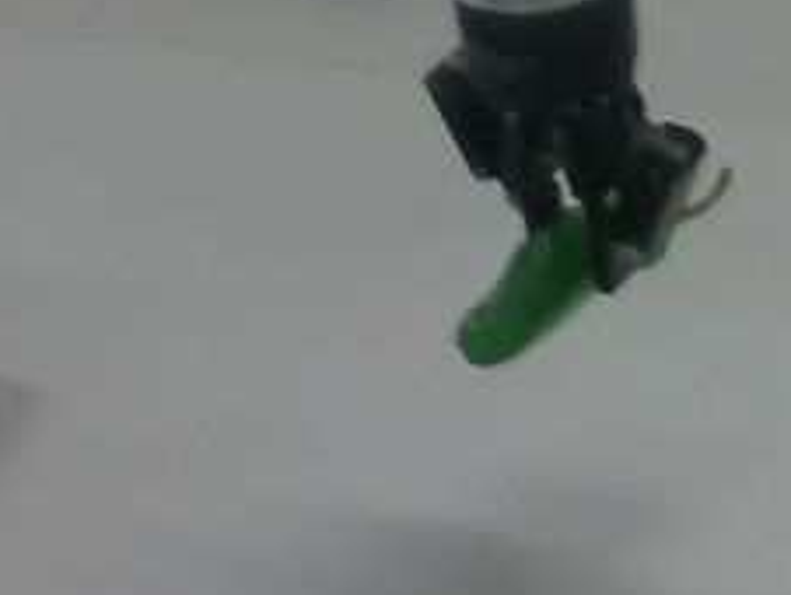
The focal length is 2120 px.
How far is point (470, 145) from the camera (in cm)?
95.1
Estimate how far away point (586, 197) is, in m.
0.910
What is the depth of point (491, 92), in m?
0.869
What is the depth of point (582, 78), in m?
0.855
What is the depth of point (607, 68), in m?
0.860
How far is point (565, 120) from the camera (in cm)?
89.2
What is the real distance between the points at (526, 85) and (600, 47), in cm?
3.4
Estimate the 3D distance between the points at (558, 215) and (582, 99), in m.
0.124
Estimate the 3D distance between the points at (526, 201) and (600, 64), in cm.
12.2
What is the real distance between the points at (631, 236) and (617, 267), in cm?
3.8
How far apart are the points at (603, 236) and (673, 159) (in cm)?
6.8
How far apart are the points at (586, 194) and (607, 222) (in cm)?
1.9
